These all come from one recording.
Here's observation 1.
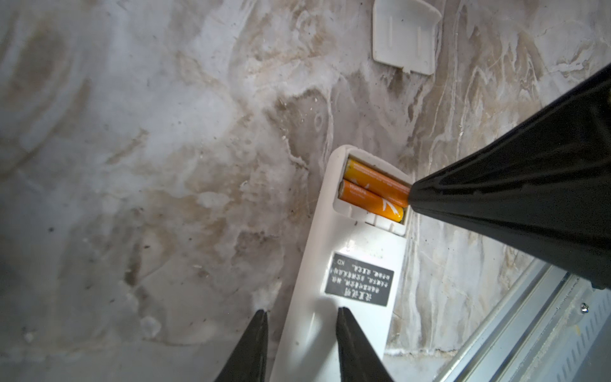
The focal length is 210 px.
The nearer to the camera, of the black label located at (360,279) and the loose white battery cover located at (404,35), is the black label.
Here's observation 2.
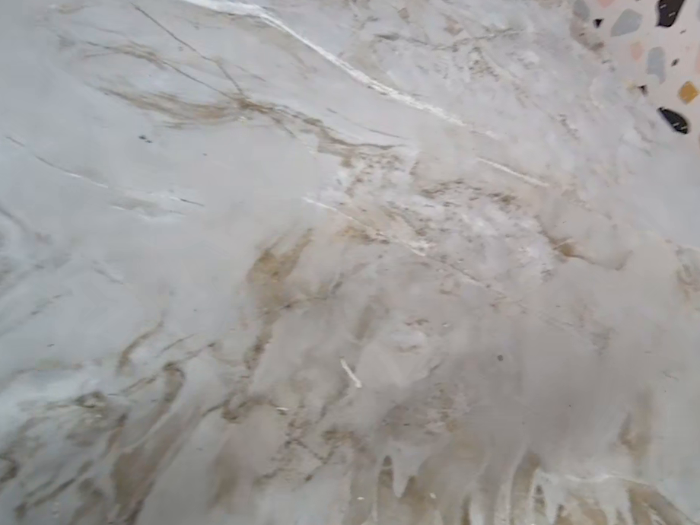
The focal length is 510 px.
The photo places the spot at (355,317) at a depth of 30.7 cm.
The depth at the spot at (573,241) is 40.3 cm.
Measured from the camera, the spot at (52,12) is 37.4 cm away.
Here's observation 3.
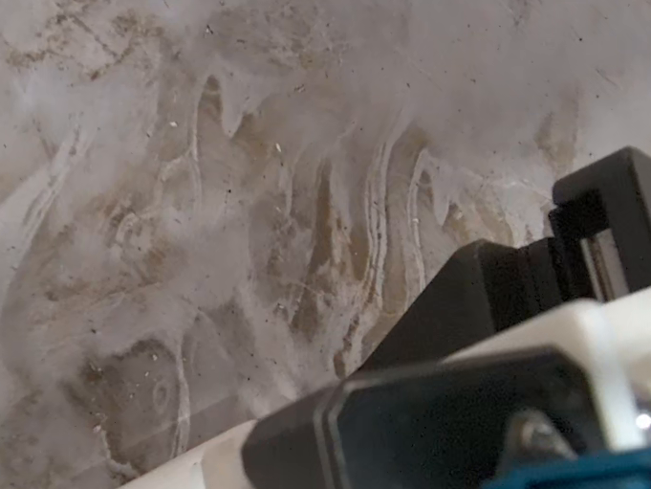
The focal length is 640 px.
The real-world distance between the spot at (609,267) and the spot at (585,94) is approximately 25.7 cm.
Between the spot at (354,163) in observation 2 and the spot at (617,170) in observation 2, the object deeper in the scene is the spot at (617,170) in observation 2.
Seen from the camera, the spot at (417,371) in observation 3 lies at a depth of 7.8 cm.
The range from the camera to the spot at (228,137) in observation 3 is 22.7 cm.
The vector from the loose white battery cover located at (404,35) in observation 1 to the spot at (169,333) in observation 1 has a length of 19.6 cm.
